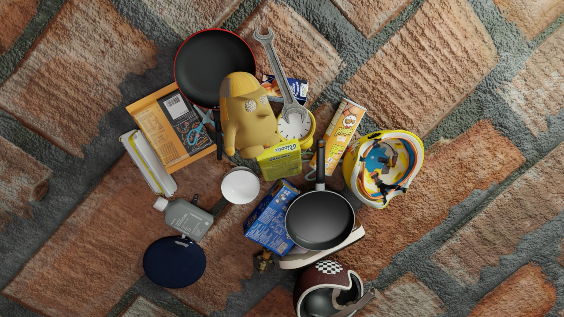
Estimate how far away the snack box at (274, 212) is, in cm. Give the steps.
Edge pixels: (299, 190), (260, 245)
Real size parallel to the image plane ≈ 20.8 cm
Apparent size = √((299 − 260)² + (245 − 190)²) = 67 px
Focal length ≈ 400 px
Distance from the camera = focal length × real size ÷ apparent size = 400 × 20.8 ÷ 67 = 124.2 cm
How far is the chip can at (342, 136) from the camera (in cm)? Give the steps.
Edge pixels: (361, 106), (325, 174)
Real size parallel to the image plane ≈ 22.3 cm
Apparent size = √((361 − 325)² + (174 − 106)²) = 77 px
Distance from the camera = focal length × real size ÷ apparent size = 400 × 22.3 ÷ 77 = 115.8 cm
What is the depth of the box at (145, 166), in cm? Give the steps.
Edge pixels: (127, 132), (170, 197)
Real size parallel to the image plane ≈ 21.7 cm
Apparent size = √((170 − 127)² + (197 − 132)²) = 78 px
Distance from the camera = focal length × real size ÷ apparent size = 400 × 21.7 ÷ 78 = 111.3 cm
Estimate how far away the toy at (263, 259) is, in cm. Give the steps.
Edge pixels: (263, 247), (263, 273)
Real size parallel to the image plane ≈ 8.2 cm
Apparent size = 273 − 247 = 26 px
Distance from the camera = focal length × real size ÷ apparent size = 400 × 8.2 ÷ 26 = 126.2 cm
